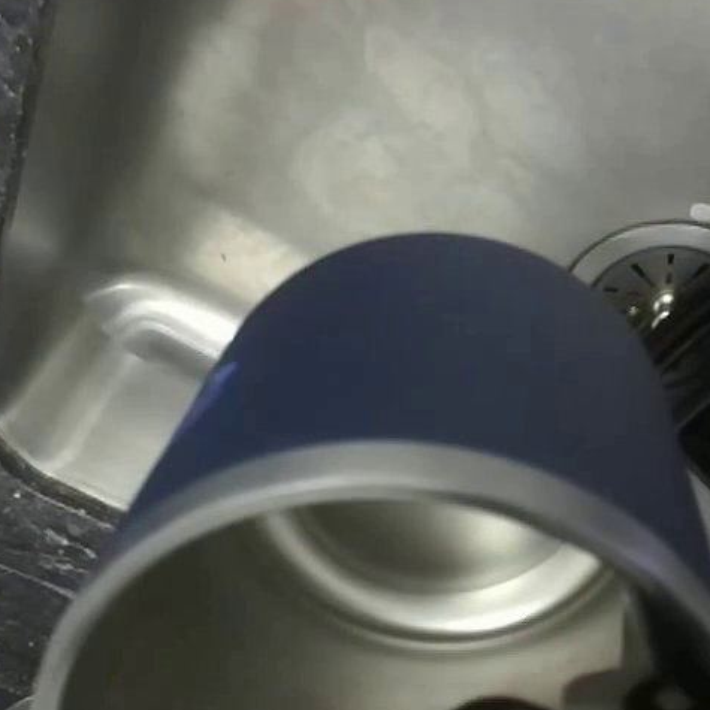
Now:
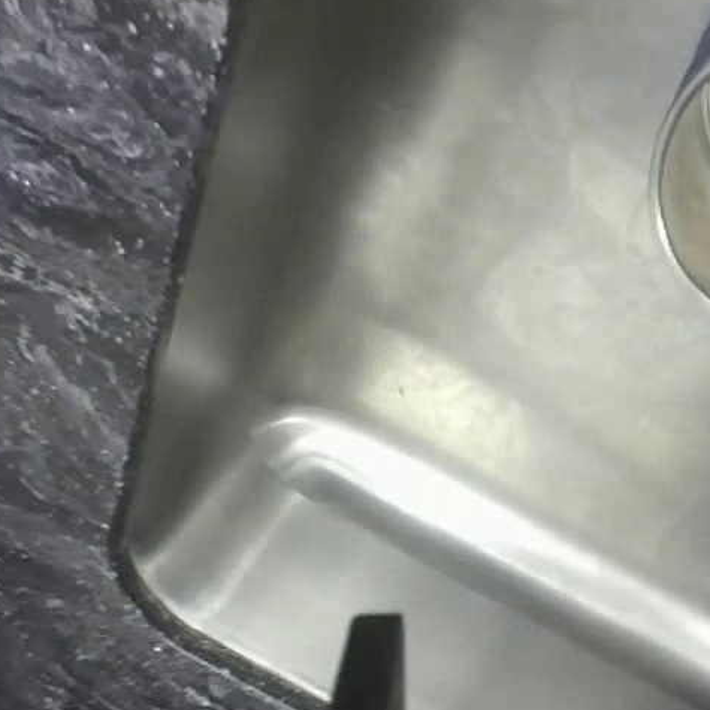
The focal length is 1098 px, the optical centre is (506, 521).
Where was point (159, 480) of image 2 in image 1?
[4, 344]
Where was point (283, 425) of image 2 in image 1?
[114, 291]
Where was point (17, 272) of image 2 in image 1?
out of view
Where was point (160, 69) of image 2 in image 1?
out of view
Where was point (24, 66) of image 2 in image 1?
out of view
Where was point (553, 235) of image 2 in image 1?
[354, 112]
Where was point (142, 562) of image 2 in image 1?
out of view
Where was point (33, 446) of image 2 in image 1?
out of view
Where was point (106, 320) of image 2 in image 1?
out of view
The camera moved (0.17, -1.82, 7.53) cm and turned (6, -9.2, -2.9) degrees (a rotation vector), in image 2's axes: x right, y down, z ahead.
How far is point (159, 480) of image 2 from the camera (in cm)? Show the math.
In image 1: (4, 344)
Lens distortion: small
Corrected for the turn = (4, 344) rotated by (-6, 9.2, 2.9) degrees = (215, 448)
Shift in x = 215 − 159 = 56 px
Pixels from centre = 215 − 506 = -291 px
Depth = (focal length × move right − pixels from centre × move ahead) / shift = (1098 × 0.17 − (-291) × 7.53) / 56 = (186.66 − (-2191.23)) / 56 = 2377.89 / 56 = 42.5 cm
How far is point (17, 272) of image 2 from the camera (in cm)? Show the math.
In image 1: out of view, so can't triangulate
Depth ≈ 33.1 cm
